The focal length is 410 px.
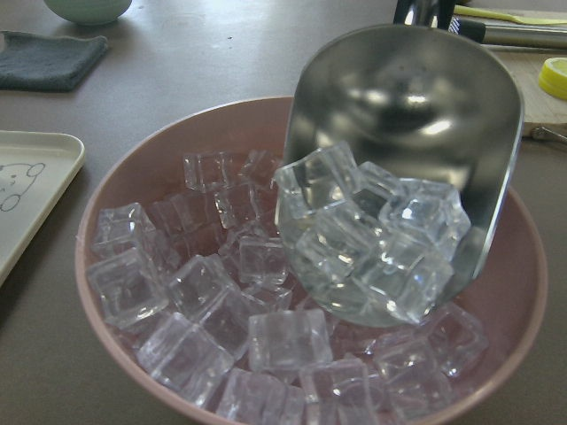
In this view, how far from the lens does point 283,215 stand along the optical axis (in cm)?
17.7

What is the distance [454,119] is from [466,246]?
0.06 meters

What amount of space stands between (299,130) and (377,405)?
127 millimetres

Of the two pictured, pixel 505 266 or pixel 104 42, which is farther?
pixel 104 42

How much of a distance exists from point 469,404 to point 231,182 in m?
0.17

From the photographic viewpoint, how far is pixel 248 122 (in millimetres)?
257

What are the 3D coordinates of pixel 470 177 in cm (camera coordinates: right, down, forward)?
(8.3, -1.7, 18.4)

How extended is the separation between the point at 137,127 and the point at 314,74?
0.26 meters

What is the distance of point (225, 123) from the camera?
251 mm

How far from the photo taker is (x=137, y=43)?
543 millimetres

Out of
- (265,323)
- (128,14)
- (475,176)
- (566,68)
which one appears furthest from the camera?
(128,14)

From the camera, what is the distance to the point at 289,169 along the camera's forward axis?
177 millimetres

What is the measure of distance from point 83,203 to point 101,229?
166 millimetres

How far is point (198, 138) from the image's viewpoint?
245 mm

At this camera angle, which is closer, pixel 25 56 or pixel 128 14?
pixel 25 56

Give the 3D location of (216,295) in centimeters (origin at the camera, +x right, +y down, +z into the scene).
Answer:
(-3.1, 3.7, 19.0)

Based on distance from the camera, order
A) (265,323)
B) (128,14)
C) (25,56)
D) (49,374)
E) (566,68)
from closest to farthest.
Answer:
(265,323) → (49,374) → (566,68) → (25,56) → (128,14)

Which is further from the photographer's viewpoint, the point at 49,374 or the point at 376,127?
the point at 49,374

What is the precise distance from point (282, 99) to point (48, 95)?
0.32 meters

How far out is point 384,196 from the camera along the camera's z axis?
0.17m

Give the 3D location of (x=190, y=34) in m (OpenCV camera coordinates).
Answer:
(-0.130, -0.249, 0.568)

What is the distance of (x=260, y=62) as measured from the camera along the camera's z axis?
0.51 metres

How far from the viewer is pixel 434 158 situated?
195 millimetres
